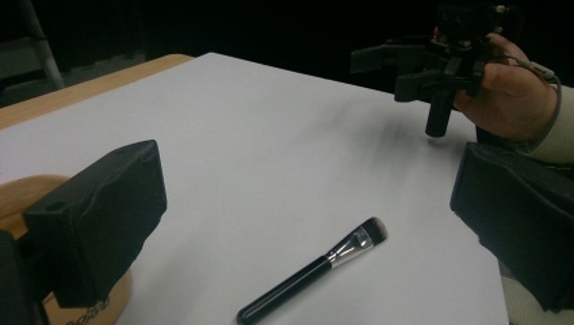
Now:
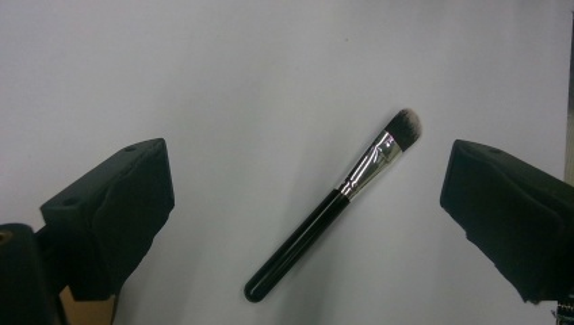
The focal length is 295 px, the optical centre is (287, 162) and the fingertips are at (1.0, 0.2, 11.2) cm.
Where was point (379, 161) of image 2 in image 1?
[357, 245]
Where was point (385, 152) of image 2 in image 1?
[361, 240]
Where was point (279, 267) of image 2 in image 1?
[271, 302]
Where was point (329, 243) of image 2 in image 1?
[315, 296]
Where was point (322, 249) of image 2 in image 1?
[310, 299]
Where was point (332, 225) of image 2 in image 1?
[317, 283]
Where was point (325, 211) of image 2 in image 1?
[313, 268]
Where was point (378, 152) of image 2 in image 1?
[356, 238]
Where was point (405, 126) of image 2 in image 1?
[375, 227]
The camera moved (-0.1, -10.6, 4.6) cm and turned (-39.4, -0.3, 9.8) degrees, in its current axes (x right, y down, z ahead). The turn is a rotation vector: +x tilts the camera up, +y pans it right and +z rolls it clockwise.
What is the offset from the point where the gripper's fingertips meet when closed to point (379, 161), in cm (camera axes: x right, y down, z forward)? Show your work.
Match in image 1: (357, 245)
Lens distortion: small
Without the rotation = (357, 245) rotated by (39.4, 0.3, -9.8) degrees = (359, 19)
Shift in y = 19 - 161 = -142 px
Pixels from centre = 19 - 162 = -143 px
Depth = (focal length · move down - pixels from centre · move ahead) / shift = (295 · (-10.6) - (-143) · 4.6) / (-142) = (-3127 - (-657.8)) / (-142) = -2469.2 / (-142) = 17.4 cm
Right of the camera = (x - centre x) · depth / focal length = (379 - 287) · 17.4 / 295 = 5.4 cm
Down from the camera = (y - centre y) · depth / focal length = (161 - 162) · 17.4 / 295 = -0.1 cm
From the fingertips = (right, down, depth) - fingertips = (5.4, -0.1, 17.4) - (1.0, 0.2, 11.2) = (4.4, -0.3, 6.2) cm
Between the fingers? no
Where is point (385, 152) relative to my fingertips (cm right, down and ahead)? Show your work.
Match in image 1: (361, 240)
Lens distortion: small
Without the rotation = (361, 240) rotated by (39.4, 0.3, -9.8) degrees = (363, 12)
Shift in y = 12 - 152 = -140 px
Pixels from centre = 12 - 162 = -150 px
Depth = (focal length · move down - pixels from centre · move ahead) / shift = (295 · (-10.6) - (-150) · 4.6) / (-140) = (-3127 - (-690)) / (-140) = -2437 / (-140) = 17.4 cm
Right of the camera = (x - centre x) · depth / focal length = (385 - 287) · 17.4 / 295 = 5.8 cm
Down from the camera = (y - centre y) · depth / focal length = (152 - 162) · 17.4 / 295 = -0.6 cm
From the fingertips = (right, down, depth) - fingertips = (5.8, -0.6, 17.4) - (1.0, 0.2, 11.2) = (4.8, -0.8, 6.2) cm
Between the fingers? no
